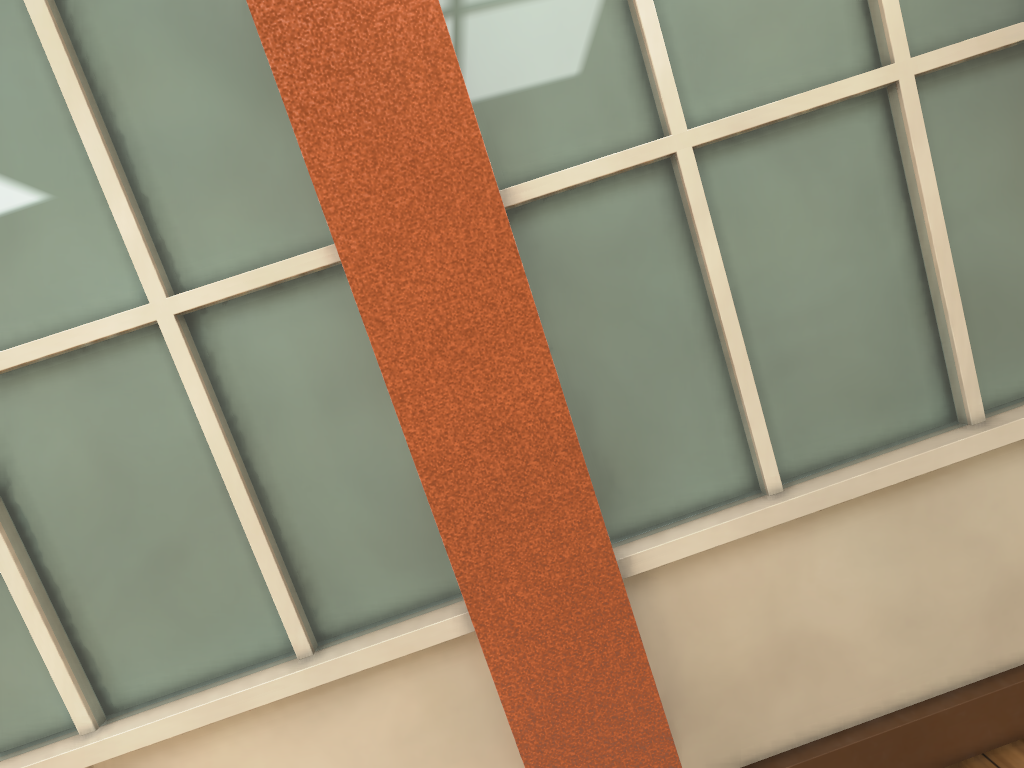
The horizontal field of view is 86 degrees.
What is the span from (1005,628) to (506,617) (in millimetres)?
1079

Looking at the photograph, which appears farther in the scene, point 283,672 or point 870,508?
point 870,508

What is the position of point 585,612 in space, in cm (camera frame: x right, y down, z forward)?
(12.8, 39.8, 95.8)

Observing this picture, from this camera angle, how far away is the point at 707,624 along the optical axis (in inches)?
43.68

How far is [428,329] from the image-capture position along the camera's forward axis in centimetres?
88.0

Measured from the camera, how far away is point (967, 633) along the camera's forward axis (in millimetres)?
1157

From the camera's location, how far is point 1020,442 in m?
1.11

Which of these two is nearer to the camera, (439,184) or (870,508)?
(439,184)

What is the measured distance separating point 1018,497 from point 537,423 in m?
1.03

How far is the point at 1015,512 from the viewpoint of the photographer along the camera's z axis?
113.2cm

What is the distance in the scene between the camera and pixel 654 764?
1.00 meters

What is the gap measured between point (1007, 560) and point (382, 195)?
142.5 cm

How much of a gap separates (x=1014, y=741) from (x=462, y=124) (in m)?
1.64

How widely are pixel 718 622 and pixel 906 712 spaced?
0.46m

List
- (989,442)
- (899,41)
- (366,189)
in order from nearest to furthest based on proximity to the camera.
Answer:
(366,189) → (899,41) → (989,442)

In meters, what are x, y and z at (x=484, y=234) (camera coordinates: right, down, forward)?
(-0.043, -0.236, 0.869)

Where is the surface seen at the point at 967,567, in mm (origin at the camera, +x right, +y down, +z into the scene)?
(942, 379, 1138)

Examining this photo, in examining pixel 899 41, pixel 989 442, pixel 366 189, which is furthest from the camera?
pixel 989 442

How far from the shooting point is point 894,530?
1.12 meters

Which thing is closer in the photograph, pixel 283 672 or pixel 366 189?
pixel 366 189

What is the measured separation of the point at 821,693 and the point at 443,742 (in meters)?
0.79

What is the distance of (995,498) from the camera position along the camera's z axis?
1.12m

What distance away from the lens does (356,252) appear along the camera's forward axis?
33.78 inches
